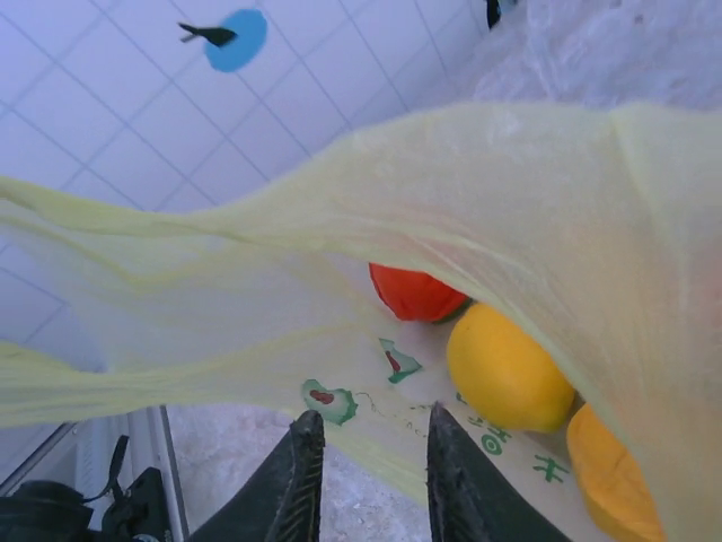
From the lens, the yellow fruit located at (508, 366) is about 233 millimetres away.
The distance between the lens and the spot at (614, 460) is 181 millimetres.
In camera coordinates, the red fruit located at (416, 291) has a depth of 323 millimetres.
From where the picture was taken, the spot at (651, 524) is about 165 millimetres away.
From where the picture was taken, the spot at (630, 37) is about 429 millimetres away.
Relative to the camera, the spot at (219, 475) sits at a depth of 384 millimetres.
